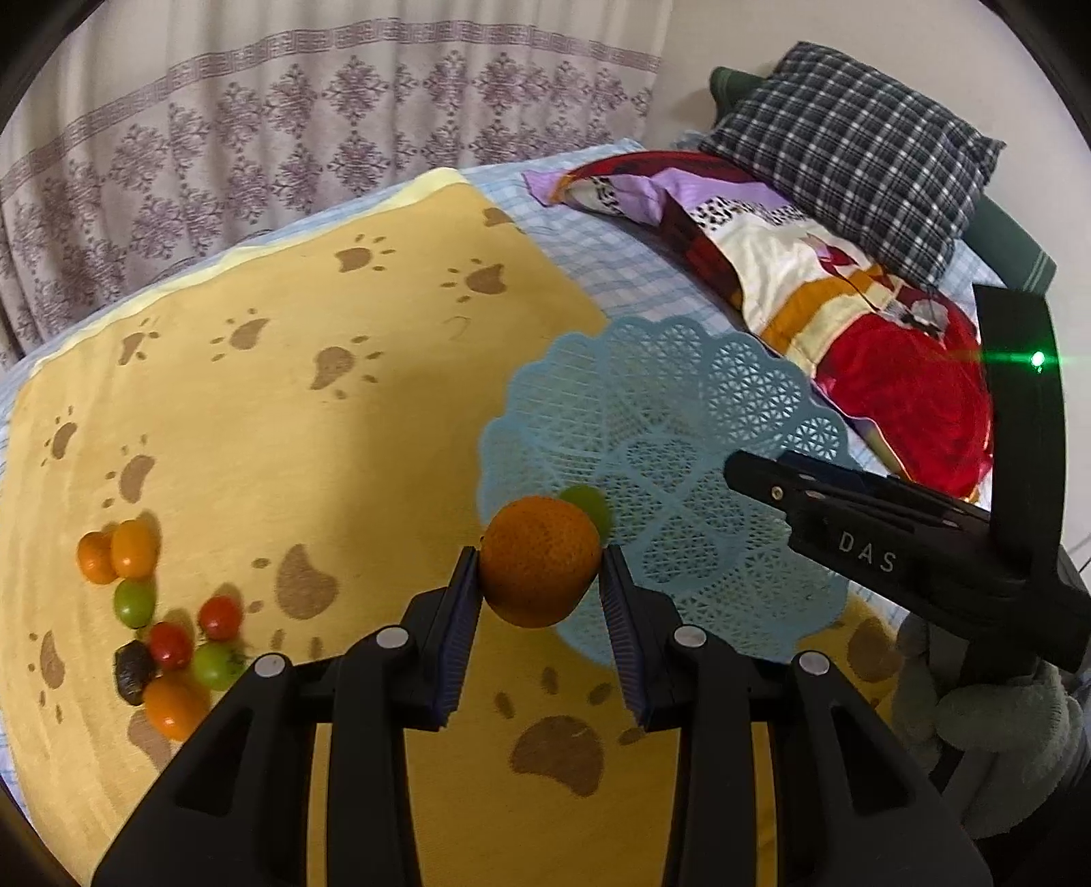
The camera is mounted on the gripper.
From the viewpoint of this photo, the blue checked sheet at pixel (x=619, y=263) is 41.4 centimeters away.
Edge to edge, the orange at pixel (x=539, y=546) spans 3.2 centimeters.
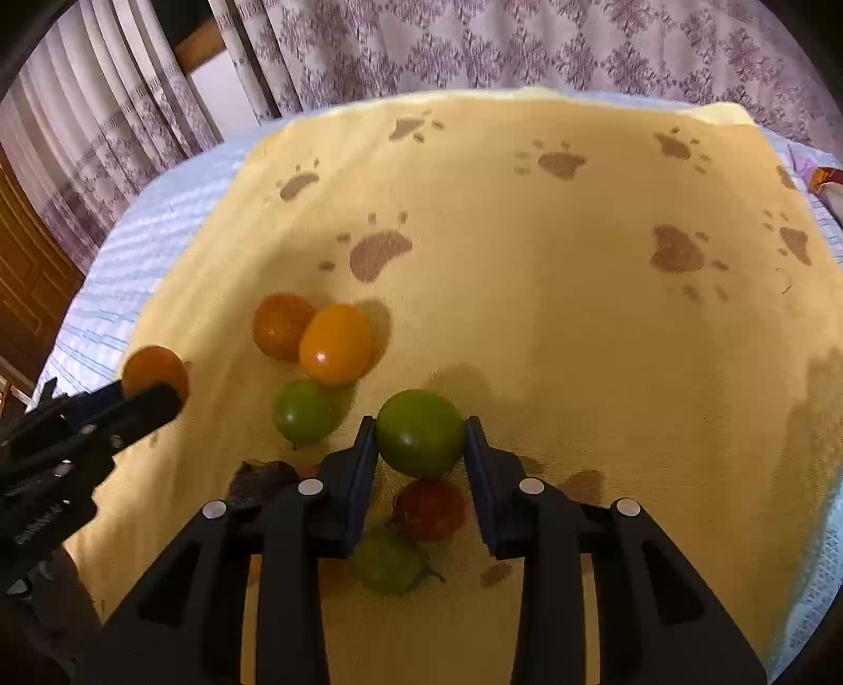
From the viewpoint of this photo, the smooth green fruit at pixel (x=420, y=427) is 10.8 centimeters away.
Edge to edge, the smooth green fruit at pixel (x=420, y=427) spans 3.1 centimeters.
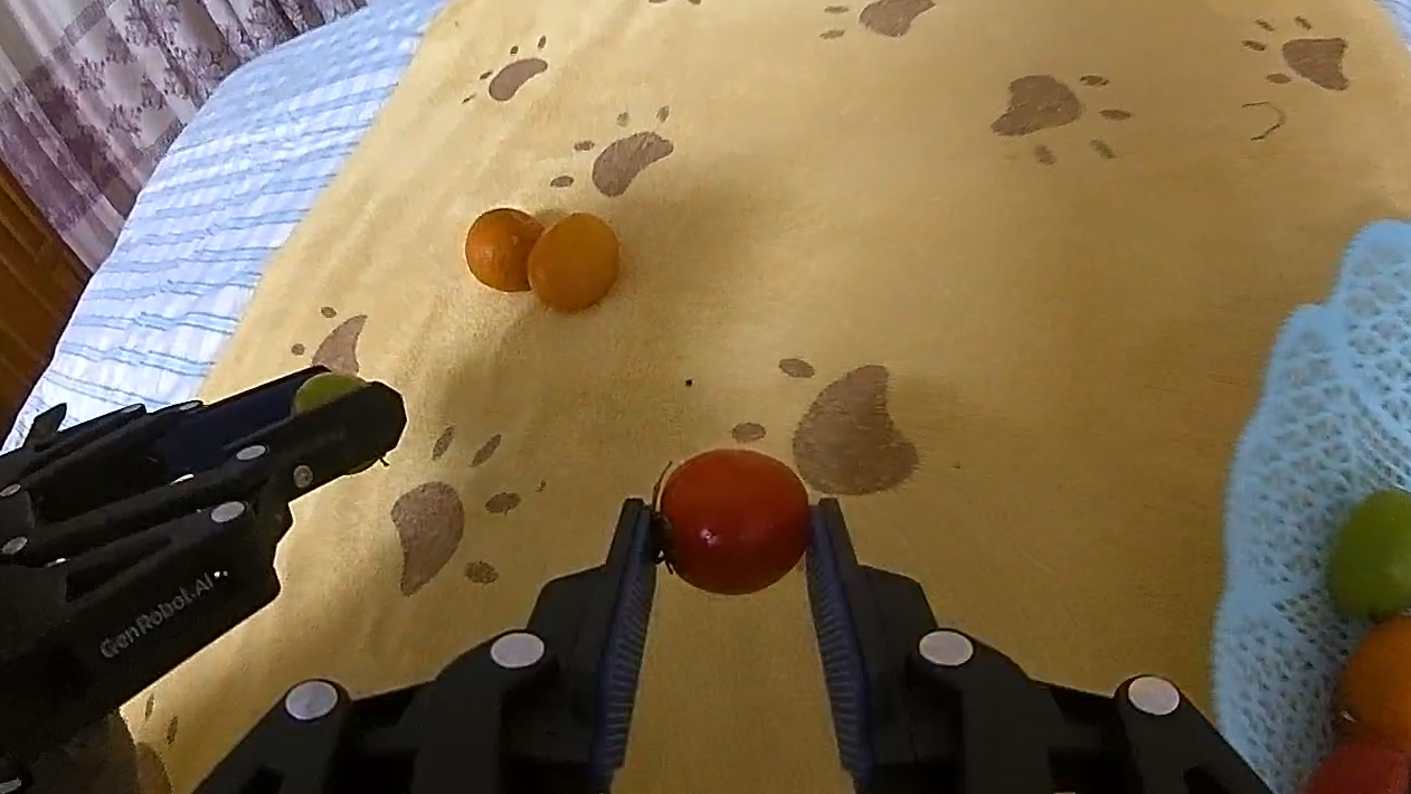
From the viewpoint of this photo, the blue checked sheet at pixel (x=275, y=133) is 52.1 centimeters away.
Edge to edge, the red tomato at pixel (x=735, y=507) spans 2.5 centimeters.
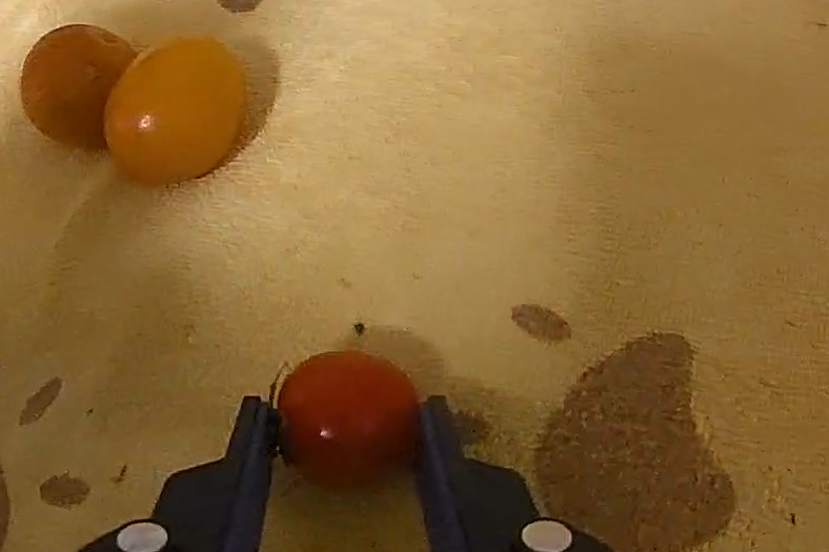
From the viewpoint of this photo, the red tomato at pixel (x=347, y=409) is 11.1 centimeters away.
